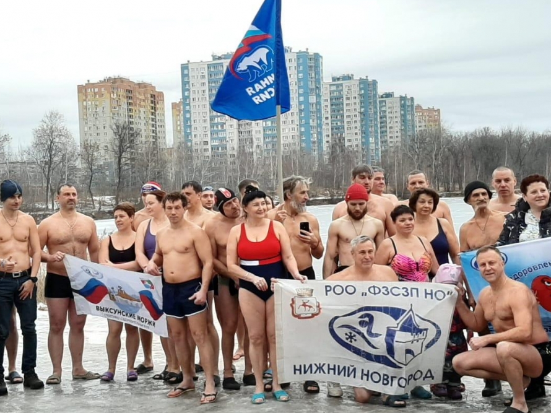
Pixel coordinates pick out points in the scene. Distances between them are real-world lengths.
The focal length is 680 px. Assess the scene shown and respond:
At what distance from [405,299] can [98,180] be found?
70.6 meters

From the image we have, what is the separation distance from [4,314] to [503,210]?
16.2 ft

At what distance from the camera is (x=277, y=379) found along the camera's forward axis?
595 cm

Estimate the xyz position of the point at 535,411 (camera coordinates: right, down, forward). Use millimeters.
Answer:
(1999, 1578, 5255)

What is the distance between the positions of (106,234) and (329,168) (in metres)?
57.1

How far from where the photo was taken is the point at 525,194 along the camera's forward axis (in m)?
5.87

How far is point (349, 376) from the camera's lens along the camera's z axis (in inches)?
226

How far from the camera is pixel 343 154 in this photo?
7979cm

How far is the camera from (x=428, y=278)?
594 centimetres

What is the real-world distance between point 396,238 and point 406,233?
13 cm

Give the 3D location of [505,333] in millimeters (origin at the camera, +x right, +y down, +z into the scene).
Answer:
(1736, 958, 5145)

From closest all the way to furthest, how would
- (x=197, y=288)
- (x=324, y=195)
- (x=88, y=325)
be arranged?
(x=197, y=288) → (x=88, y=325) → (x=324, y=195)

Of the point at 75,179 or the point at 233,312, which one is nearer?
the point at 233,312

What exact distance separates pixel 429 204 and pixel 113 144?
63.5m

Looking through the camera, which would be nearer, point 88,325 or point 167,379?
point 167,379

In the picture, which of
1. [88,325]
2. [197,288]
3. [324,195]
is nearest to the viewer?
[197,288]

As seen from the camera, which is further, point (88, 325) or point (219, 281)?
point (88, 325)

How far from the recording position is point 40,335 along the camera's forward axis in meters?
9.35

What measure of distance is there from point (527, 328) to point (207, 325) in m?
2.76

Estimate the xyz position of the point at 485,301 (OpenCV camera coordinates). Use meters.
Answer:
(1.67, 0.75, 5.41)

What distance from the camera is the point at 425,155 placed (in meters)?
79.4

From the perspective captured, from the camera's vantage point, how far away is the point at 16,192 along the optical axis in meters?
6.59

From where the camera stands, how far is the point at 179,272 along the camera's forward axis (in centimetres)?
613
